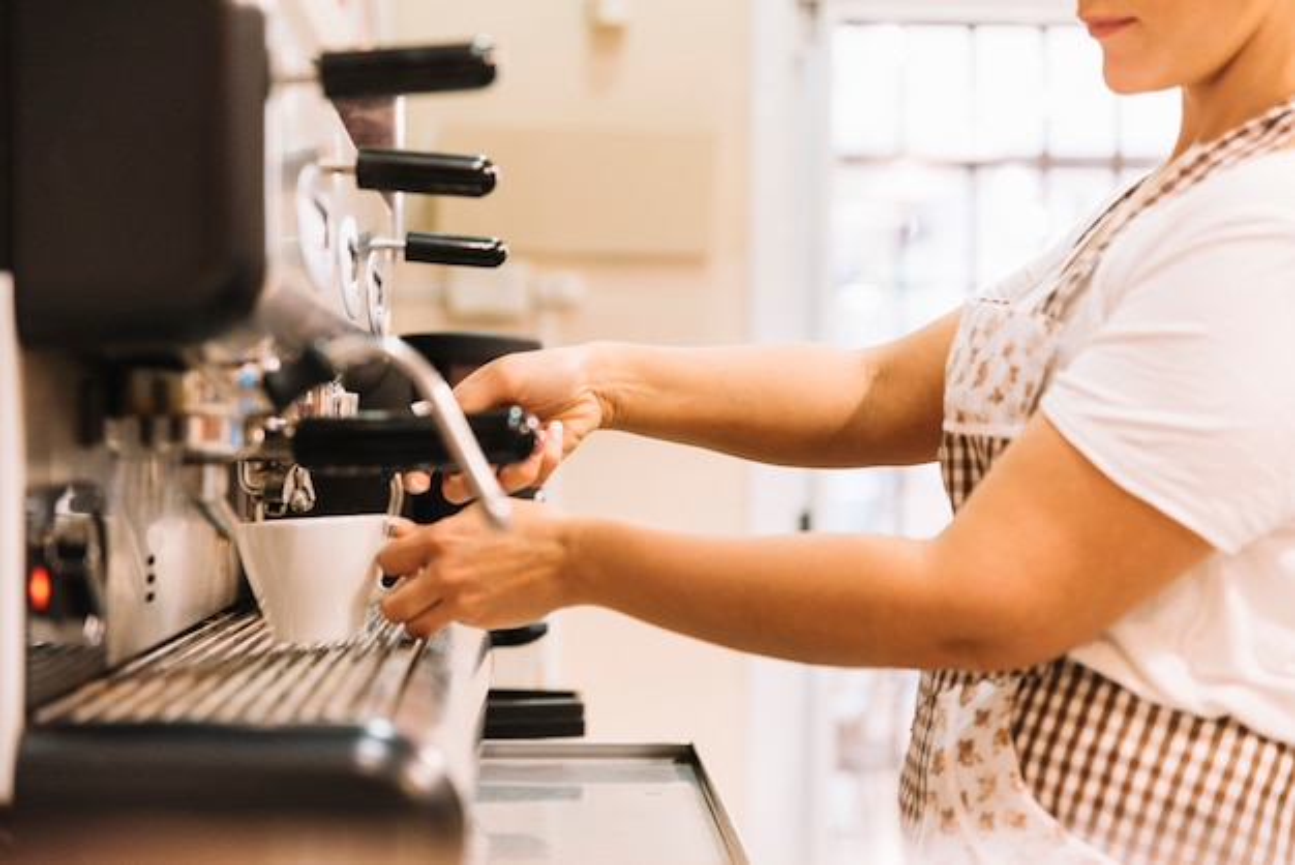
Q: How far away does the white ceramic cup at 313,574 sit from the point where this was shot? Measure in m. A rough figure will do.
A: approx. 1.21 m
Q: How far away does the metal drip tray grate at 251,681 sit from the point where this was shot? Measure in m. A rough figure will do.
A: approx. 1.12 m
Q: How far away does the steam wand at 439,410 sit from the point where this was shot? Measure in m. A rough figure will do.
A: approx. 1.05 m
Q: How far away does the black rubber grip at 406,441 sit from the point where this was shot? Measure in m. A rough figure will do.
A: approx. 1.11 m
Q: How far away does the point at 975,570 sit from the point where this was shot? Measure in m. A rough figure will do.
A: approx. 1.14 m
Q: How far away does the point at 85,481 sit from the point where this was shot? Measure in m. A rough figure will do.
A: approx. 1.09 m
